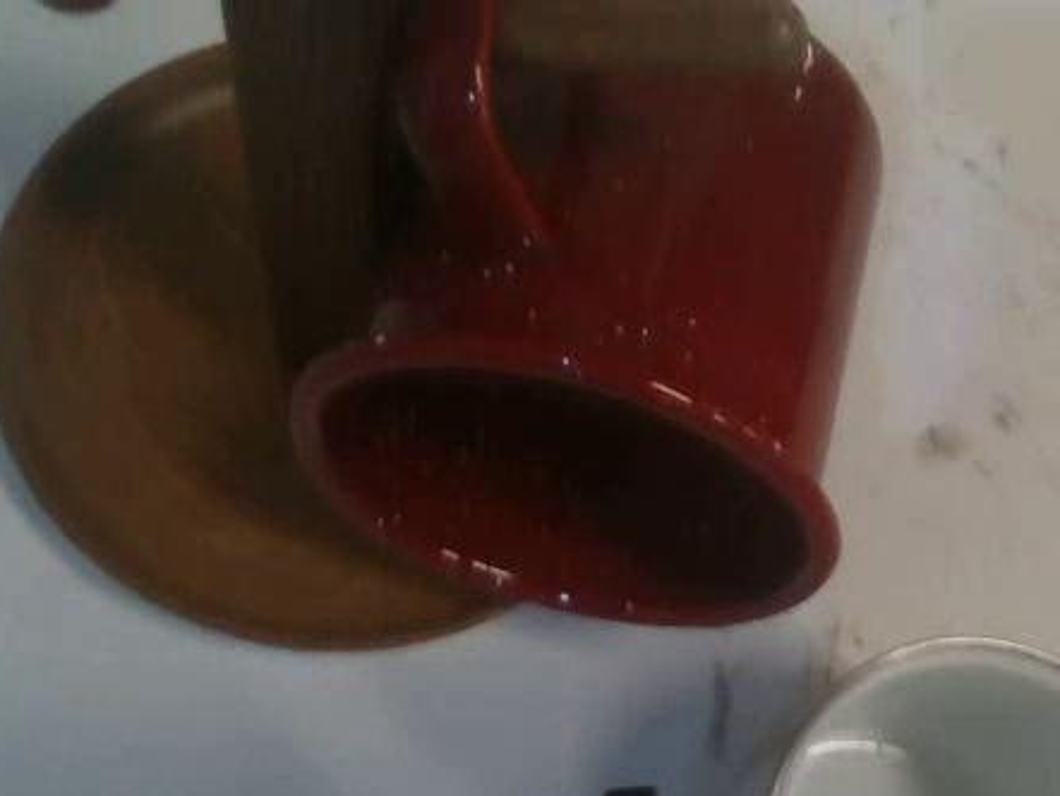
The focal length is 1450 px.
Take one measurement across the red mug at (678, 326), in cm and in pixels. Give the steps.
Actual size ≈ 8.0 cm
Edge pixels: (385, 287), (844, 348)
Size in the image = √((844 - 385)² + (348 - 287)²) = 463 px
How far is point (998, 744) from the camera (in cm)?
31.4
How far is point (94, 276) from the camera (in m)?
0.325
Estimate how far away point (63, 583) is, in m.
0.314
